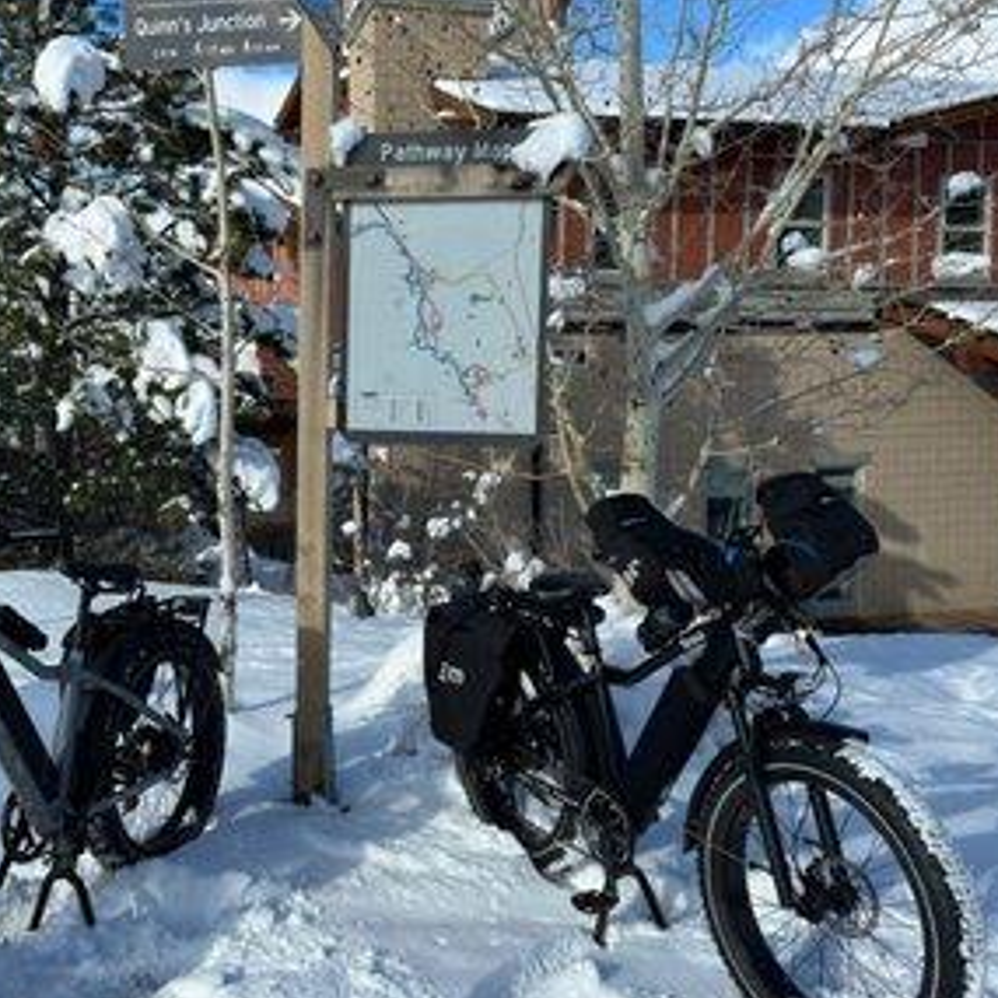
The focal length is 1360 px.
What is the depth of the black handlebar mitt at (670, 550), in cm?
313.1
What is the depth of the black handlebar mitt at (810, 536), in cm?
296.5
